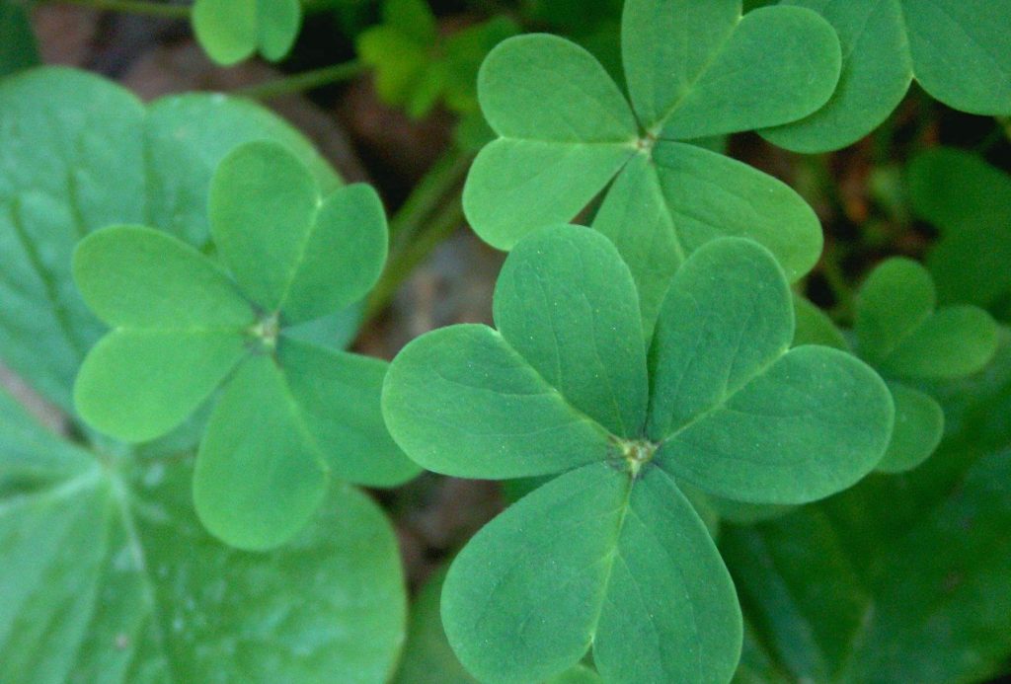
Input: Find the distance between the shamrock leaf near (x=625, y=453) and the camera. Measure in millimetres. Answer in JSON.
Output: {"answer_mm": 101}
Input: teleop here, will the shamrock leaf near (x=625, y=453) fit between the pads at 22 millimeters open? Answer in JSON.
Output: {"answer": false}
